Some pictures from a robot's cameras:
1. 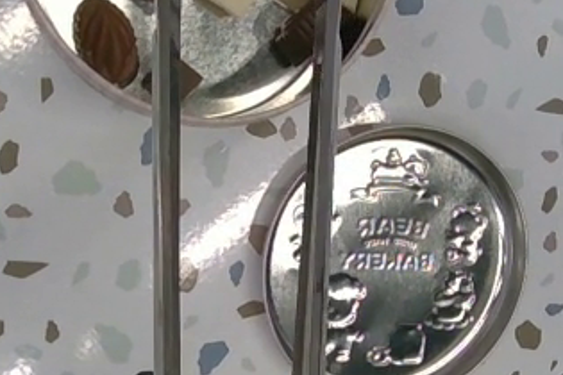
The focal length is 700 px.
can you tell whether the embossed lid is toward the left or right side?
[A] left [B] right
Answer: B
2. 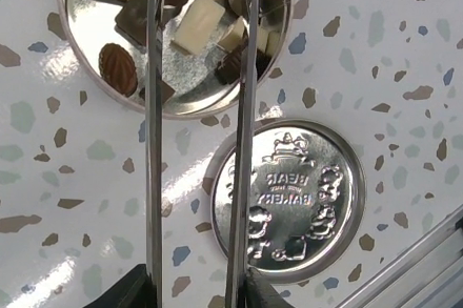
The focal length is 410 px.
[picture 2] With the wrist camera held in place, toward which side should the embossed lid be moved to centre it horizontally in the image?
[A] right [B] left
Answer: B
